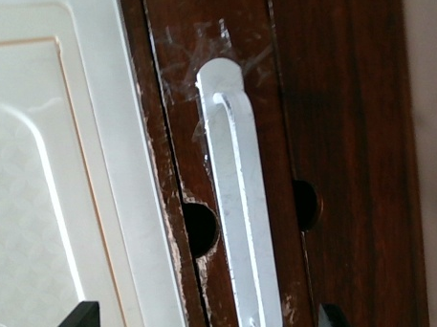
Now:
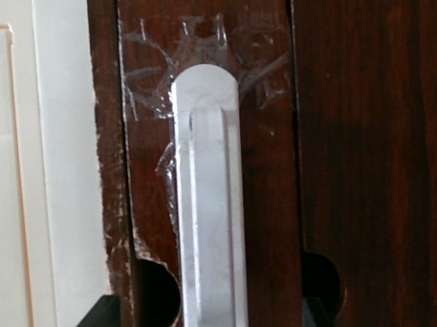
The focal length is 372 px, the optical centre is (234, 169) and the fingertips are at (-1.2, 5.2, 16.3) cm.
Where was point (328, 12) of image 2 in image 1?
[295, 13]
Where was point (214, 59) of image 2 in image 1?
[223, 53]
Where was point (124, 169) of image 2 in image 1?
[169, 141]
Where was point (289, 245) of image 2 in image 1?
[284, 177]
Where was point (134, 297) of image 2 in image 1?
[186, 230]
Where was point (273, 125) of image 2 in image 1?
[266, 97]
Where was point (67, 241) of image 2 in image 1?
[128, 200]
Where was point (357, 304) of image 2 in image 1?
[329, 209]
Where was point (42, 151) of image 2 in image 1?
[99, 136]
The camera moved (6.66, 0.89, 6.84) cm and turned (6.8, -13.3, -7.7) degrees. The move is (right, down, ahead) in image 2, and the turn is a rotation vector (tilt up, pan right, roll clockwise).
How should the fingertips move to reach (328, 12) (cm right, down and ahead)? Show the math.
Match in image 1: (295, 13)
Lens distortion: small
Without the rotation = (295, 13) rotated by (-6.8, 13.3, 7.7) degrees = (403, 69)
Parallax in x = 403 - 328 = 75 px
Pixels from centre = 403 - 234 = 169 px
Depth = (focal length * move right - pixels from centre * move ahead) / parallax = (372 * 6.66 - 169 * 6.84) / 75 = (2477.52 - 1155.96) / 75 = 1321.56 / 75 = 17.6 cm
Right of the camera = (x - centre x) * depth / focal length = (328 - 234) * 17.6 / 372 = 4.4 cm
Down from the camera = (y - centre y) * depth / focal length = (12 - 169) * 17.6 / 372 = -7.4 cm
Offset = (right, down, depth) - fingertips = (4.4, -7.4, 17.6) - (-1.2, 5.2, 16.3) = (5.6, -12.6, 1.3) cm
Between the fingers? no
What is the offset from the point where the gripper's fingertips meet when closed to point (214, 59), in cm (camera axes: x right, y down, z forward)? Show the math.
Match in image 1: (223, 53)
Lens distortion: small
Without the rotation = (223, 53) rotated by (-6.8, 13.3, 7.7) degrees = (322, 103)
Parallax in x = 322 - 214 = 108 px
Pixels from centre = 322 - 234 = 88 px
Depth = (focal length * move right - pixels from centre * move ahead) / parallax = (372 * 6.66 - 88 * 6.84) / 108 = (2477.52 - 601.92) / 108 = 1875.6 / 108 = 17.4 cm
Right of the camera = (x - centre x) * depth / focal length = (214 - 234) * 17.4 / 372 = -0.9 cm
Down from the camera = (y - centre y) * depth / focal length = (59 - 169) * 17.4 / 372 = -5.1 cm
Offset = (right, down, depth) - fingertips = (-0.9, -5.1, 17.4) - (-1.2, 5.2, 16.3) = (0.3, -10.3, 1.1) cm
Between the fingers? no
